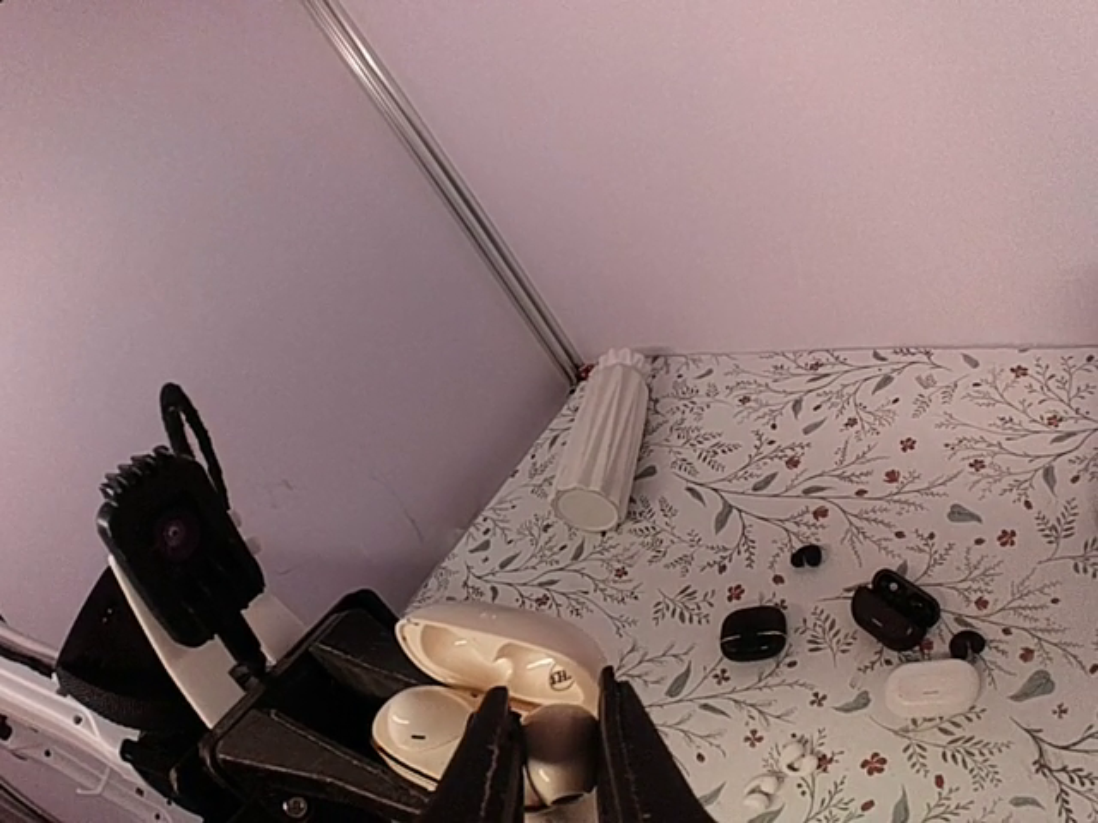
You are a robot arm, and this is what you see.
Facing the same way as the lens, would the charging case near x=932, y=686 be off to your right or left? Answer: right
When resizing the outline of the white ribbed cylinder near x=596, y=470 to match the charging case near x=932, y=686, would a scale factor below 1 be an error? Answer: no
